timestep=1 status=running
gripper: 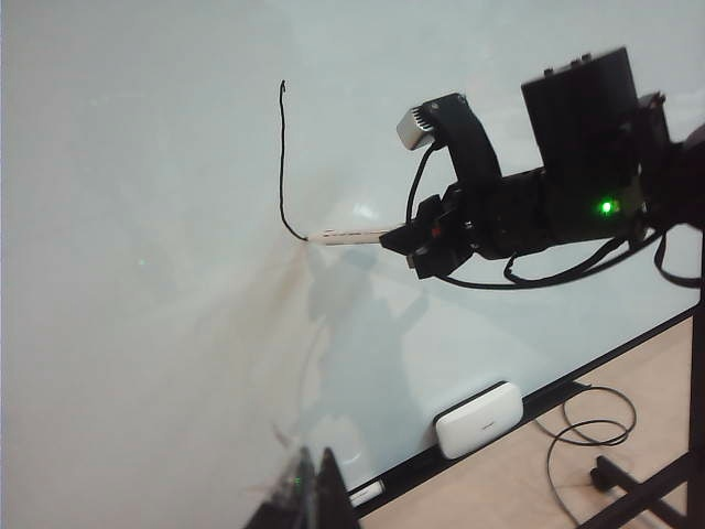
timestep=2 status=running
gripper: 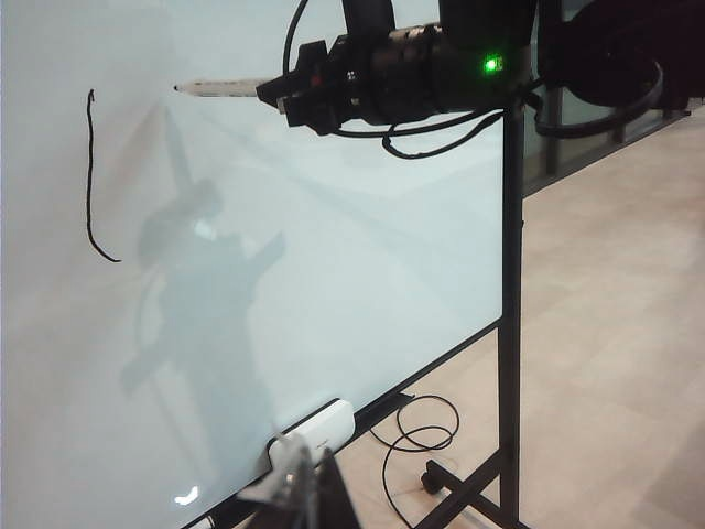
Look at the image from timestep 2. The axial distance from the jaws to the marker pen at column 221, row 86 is thirty-nine centimetres.
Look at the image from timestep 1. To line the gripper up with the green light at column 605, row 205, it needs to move fifteen centimetres to the right.
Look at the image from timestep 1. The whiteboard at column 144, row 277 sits forty-two centimetres from the gripper's fingertips.
